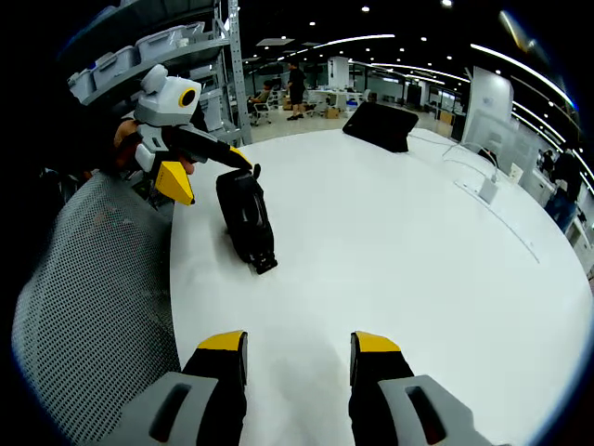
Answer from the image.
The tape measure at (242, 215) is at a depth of 19.4 centimetres.
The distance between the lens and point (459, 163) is 46.1 centimetres.
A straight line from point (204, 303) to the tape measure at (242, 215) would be 10.1 centimetres long.
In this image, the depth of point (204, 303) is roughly 17.8 centimetres.
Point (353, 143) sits 49.8 centimetres from the camera.
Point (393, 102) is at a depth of 412.5 centimetres.
